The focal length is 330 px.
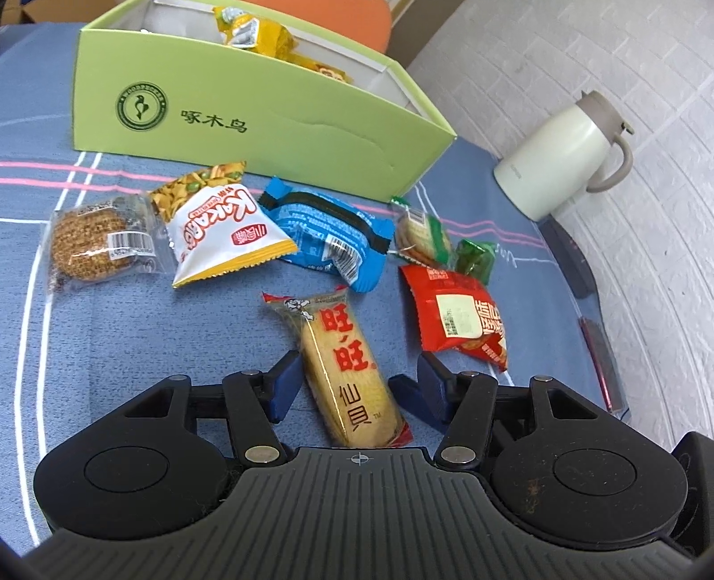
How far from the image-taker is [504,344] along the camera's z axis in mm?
237

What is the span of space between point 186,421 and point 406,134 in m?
0.232

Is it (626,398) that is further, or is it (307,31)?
(626,398)

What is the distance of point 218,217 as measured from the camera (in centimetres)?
15.4

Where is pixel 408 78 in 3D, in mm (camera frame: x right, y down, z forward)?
(46, -207, 295)

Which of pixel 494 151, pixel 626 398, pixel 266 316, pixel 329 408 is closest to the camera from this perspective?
pixel 329 408

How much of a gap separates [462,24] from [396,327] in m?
1.041

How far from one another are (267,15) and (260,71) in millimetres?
156

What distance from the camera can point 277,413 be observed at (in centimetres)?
10.1

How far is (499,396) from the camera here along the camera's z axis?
9.3 centimetres

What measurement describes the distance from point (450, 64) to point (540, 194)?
0.601 meters

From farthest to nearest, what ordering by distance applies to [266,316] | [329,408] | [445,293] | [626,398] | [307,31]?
[626,398], [307,31], [445,293], [266,316], [329,408]

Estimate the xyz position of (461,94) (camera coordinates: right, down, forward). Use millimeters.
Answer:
(270, -516, 796)

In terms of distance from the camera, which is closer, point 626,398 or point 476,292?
point 476,292

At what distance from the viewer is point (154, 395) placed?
0.078 m

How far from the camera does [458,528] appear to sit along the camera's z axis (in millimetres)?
41

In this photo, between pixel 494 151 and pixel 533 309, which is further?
pixel 494 151

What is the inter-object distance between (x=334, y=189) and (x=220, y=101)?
0.121 metres

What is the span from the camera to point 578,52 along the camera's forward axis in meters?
0.492

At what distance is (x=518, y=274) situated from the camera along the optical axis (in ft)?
1.262

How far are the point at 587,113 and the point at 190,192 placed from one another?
1.849 ft

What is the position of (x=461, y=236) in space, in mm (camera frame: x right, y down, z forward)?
(104, -46, 346)

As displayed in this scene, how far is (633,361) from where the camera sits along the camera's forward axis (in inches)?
16.55
